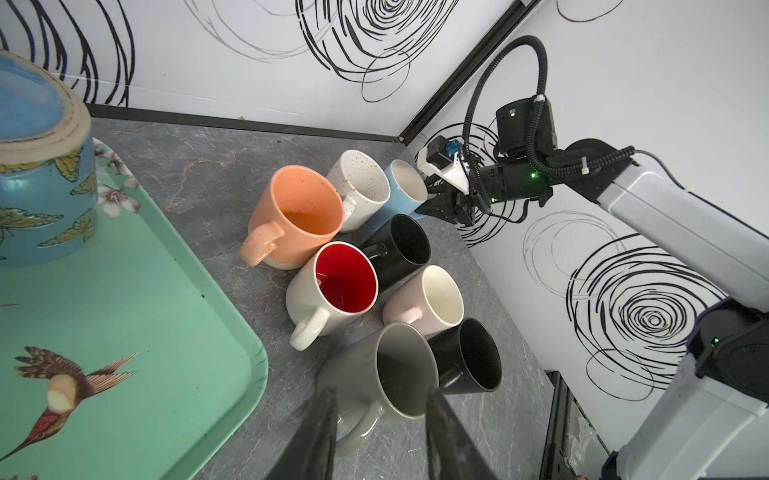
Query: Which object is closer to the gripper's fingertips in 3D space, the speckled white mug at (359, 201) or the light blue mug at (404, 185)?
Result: speckled white mug
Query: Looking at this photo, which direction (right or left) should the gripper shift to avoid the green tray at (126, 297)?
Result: right
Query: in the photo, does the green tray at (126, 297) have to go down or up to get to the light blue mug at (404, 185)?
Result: up
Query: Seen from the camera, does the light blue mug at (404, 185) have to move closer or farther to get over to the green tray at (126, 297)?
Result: closer
